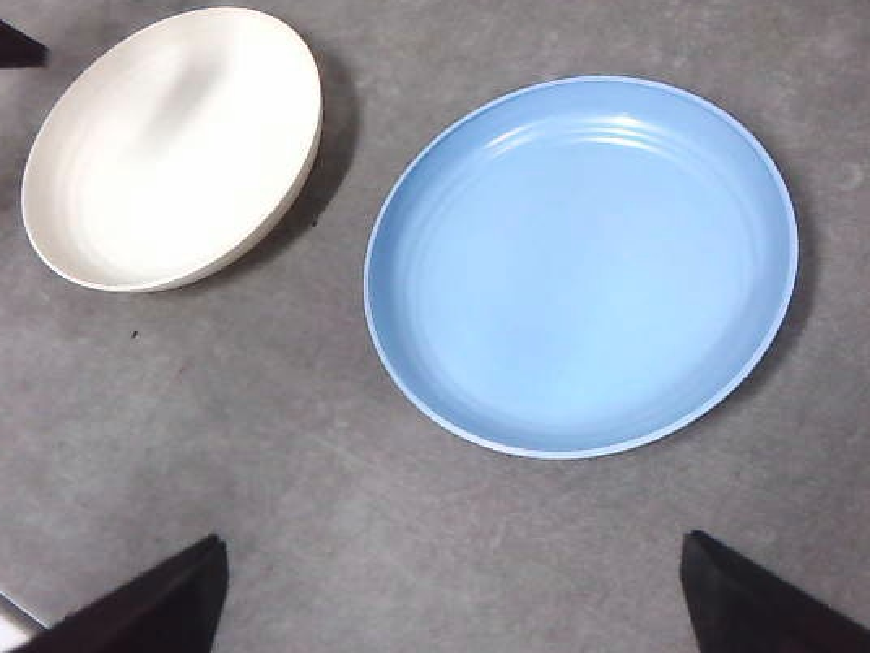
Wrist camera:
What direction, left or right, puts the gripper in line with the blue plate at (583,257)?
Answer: Right.
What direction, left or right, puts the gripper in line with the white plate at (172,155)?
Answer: Left.
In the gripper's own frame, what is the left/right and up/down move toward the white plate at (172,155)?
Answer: Left by 17.7 centimeters, then up by 3.7 centimeters.
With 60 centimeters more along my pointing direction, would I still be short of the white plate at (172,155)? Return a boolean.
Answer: False
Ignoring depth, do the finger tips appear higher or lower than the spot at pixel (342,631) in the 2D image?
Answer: Higher.
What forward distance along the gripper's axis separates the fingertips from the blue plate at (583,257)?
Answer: 25.7 centimeters.
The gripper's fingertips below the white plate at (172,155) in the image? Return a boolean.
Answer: True.
